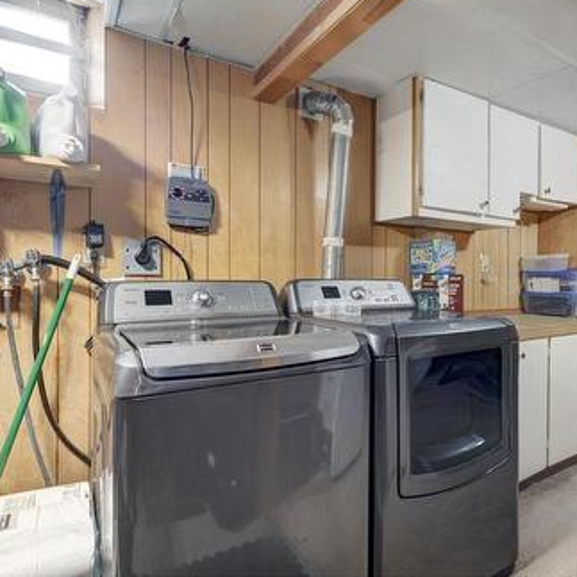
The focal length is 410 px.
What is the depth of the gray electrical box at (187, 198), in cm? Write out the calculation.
Edges: (191, 166), (191, 231)
Physical size ≈ 26.6 cm
Apparent size = 231 − 166 = 65 px
Depth = focal length × physical size ÷ apparent size = 410 × 26.6 ÷ 65 = 167.8 cm
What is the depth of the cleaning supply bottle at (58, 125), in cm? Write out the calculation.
Edges: (67, 87), (67, 162)
Physical size ≈ 23.1 cm
Apparent size = 162 − 87 = 75 px
Depth = focal length × physical size ÷ apparent size = 410 × 23.1 ÷ 75 = 126.3 cm
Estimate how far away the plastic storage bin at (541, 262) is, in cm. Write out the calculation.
Edges: (520, 264), (569, 261)
Physical size ≈ 34.5 cm
Apparent size = √((569 − 520)² + (264 − 261)²) = 49 px
Depth = focal length × physical size ÷ apparent size = 410 × 34.5 ÷ 49 = 288.7 cm
